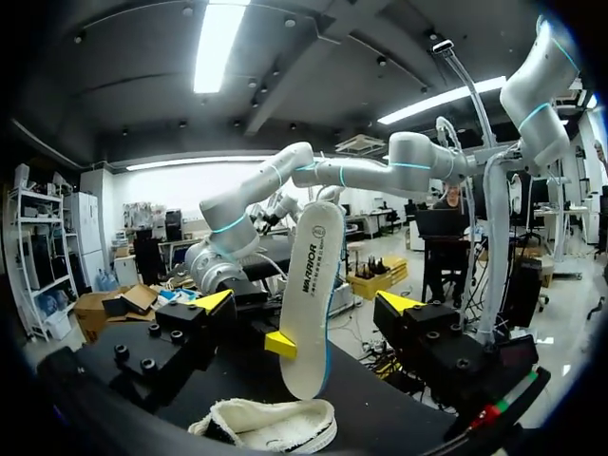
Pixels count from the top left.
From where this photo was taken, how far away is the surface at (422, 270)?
Estimated at 267cm.
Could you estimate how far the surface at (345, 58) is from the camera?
231cm from the camera.
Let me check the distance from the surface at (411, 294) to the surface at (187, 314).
approx 245cm
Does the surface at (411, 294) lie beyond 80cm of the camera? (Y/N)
Y
